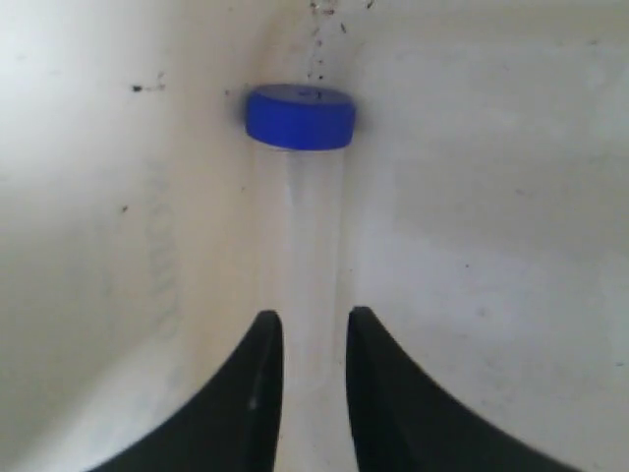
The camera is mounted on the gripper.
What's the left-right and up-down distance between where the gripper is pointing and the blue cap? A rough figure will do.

0 cm to the left, 5 cm up

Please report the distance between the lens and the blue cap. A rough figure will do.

14 cm

